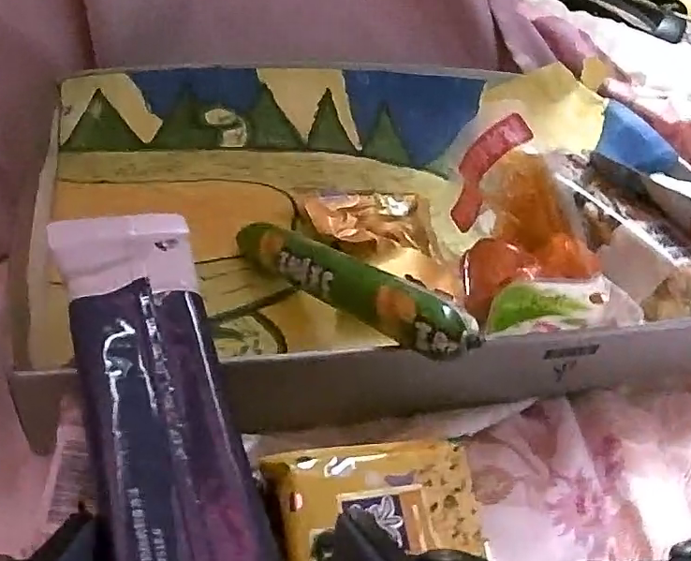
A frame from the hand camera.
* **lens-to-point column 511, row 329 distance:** 22.6 cm
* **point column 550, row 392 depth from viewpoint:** 25.0 cm
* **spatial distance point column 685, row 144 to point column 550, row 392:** 30.3 cm
